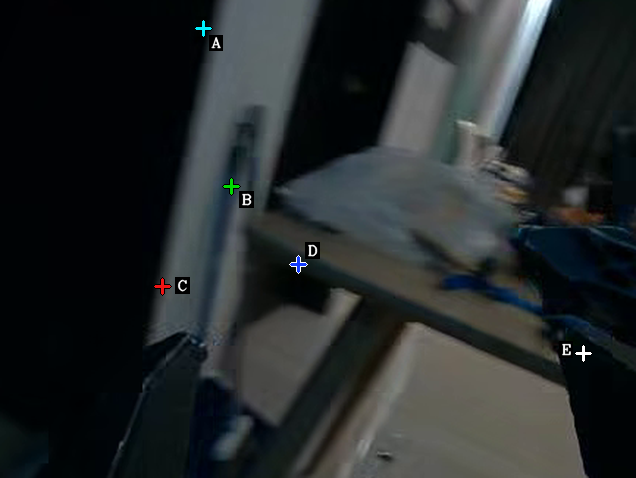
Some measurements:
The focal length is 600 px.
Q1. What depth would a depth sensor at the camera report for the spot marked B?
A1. The depth is 1.117 meters.

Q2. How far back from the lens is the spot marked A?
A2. Depth: 0.910 meters.

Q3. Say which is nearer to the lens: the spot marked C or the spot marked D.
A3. The spot marked D is closer.

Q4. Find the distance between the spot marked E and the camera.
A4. It's roughly 0.099 meters from the lens.

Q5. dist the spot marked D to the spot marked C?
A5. About 0.453 meters, straight-line.

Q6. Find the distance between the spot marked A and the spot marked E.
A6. I get 0.903 meters.

